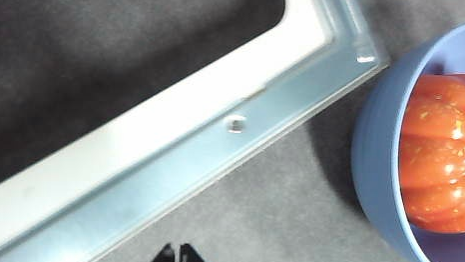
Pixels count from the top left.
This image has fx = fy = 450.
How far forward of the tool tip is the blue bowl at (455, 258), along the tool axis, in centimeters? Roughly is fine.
10 cm ahead.
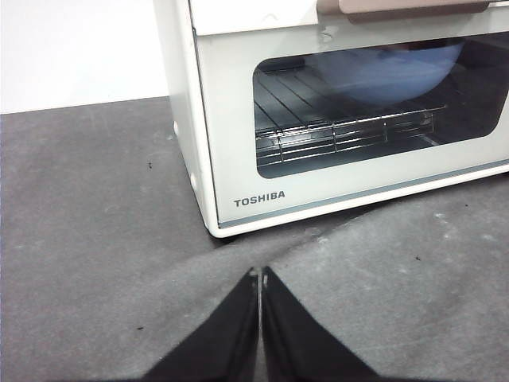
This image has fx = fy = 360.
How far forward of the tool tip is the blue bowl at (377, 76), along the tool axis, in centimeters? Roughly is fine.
22 cm ahead.
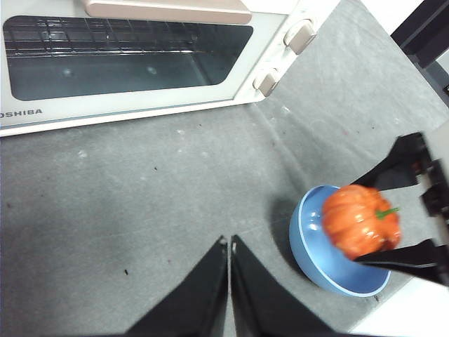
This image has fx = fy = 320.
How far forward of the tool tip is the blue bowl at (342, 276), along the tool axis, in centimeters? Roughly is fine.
22 cm ahead.
